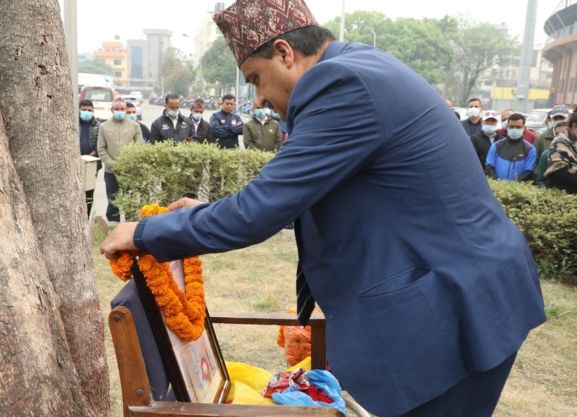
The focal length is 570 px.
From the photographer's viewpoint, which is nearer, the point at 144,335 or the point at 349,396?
the point at 144,335

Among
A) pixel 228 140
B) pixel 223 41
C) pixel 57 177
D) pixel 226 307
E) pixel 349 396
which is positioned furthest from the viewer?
pixel 223 41

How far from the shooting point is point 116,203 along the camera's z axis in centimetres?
692

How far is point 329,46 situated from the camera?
5.18 ft

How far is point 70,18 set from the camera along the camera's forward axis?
19.7ft

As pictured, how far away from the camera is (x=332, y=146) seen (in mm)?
1357

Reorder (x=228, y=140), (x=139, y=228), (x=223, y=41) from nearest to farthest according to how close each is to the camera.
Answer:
(x=139, y=228)
(x=228, y=140)
(x=223, y=41)

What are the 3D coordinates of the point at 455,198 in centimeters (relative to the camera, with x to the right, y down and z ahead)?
(41, -2, 142)

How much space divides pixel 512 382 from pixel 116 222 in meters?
5.34

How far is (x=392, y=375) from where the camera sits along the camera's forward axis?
1.43 meters

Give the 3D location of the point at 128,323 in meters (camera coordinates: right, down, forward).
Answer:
(-0.46, 0.33, 1.65)

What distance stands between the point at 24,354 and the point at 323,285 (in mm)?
868

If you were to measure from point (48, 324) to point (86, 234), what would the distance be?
0.50m

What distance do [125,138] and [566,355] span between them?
5.93m

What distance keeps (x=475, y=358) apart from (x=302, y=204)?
0.58 metres

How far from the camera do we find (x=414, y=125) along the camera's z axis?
4.58 feet

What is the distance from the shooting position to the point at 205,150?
281 inches

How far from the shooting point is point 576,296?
5.63 m

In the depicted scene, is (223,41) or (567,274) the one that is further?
(223,41)

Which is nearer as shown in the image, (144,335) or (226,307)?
(144,335)

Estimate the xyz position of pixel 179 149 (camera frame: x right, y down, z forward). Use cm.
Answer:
(-135, -73, 705)

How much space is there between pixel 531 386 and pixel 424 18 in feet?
201

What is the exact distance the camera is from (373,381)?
4.76ft
